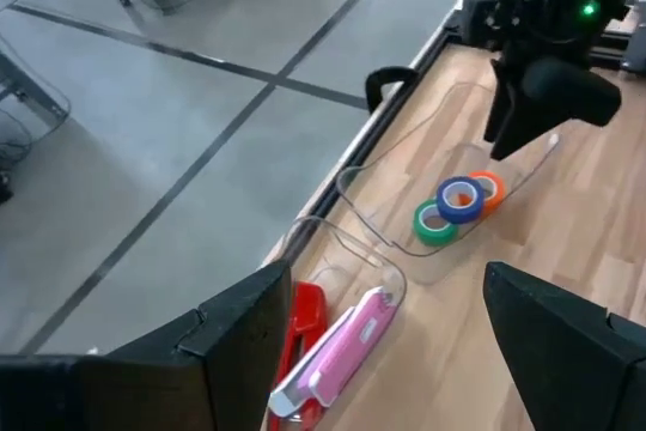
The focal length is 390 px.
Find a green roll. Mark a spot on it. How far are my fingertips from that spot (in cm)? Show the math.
Where the fingertips would meet: pixel (390, 286), depth ≈ 11.0 cm
Green roll: pixel (436, 237), depth ≈ 51.2 cm
Forward = object depth - fingertip depth = 51.2 - 11.0 = 40.2 cm
Right of the fingertips ≈ 9.8 cm
Down from the fingertips ≈ 0.6 cm
Distance = √(forward² + right² + down²) = √(40.2² + 9.8² + 0.6²) = 41.4 cm
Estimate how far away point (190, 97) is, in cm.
241.2
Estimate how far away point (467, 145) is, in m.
0.617
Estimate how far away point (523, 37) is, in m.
0.304
